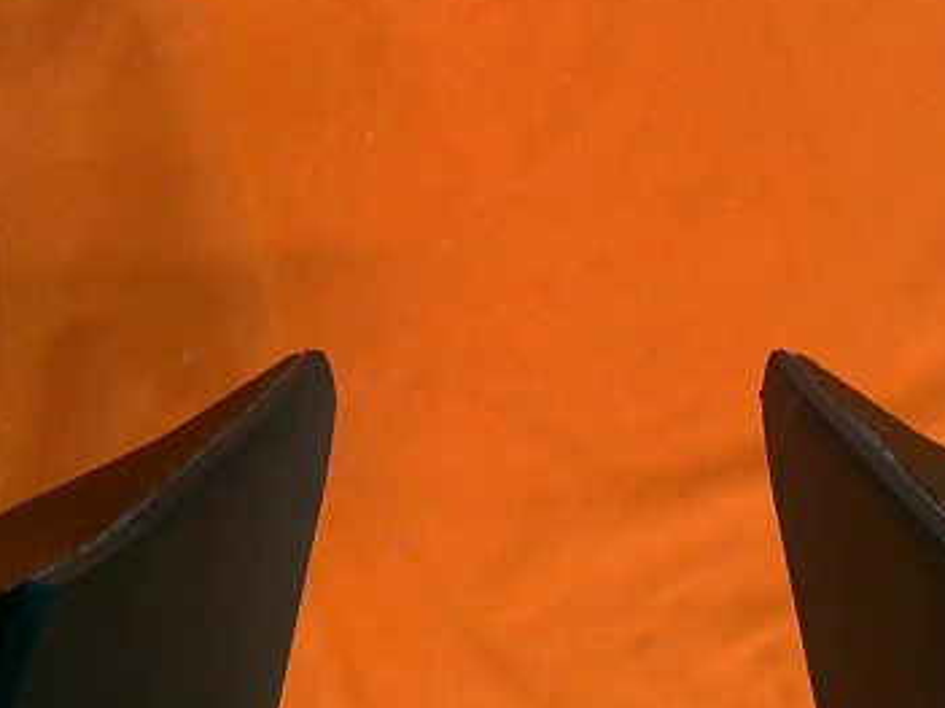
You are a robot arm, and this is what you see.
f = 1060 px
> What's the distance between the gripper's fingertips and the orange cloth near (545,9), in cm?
12.9 cm.
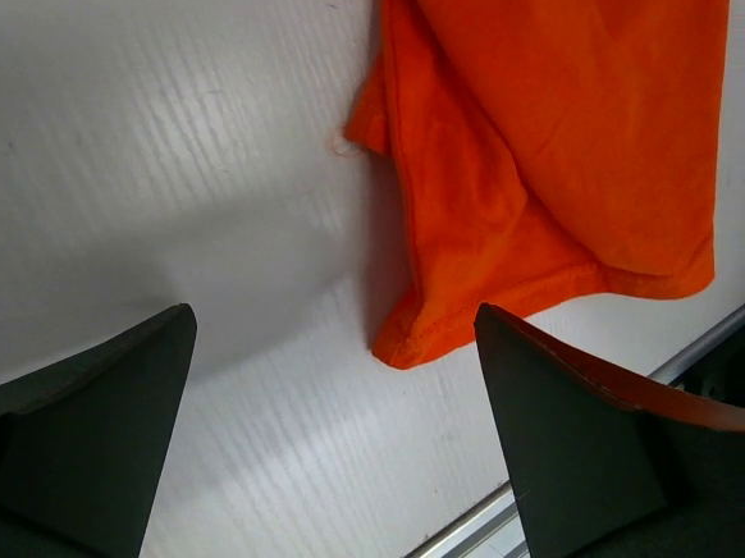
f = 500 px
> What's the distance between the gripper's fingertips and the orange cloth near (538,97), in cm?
10.5 cm.
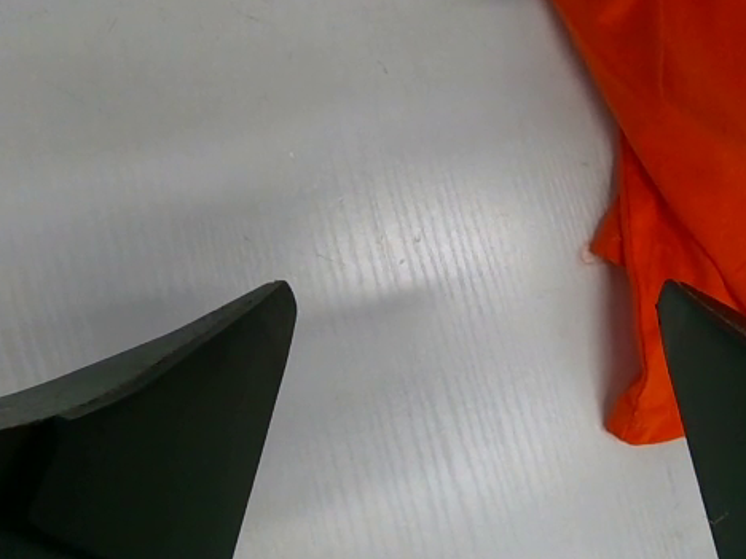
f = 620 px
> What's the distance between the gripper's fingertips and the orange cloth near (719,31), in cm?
21.5 cm.
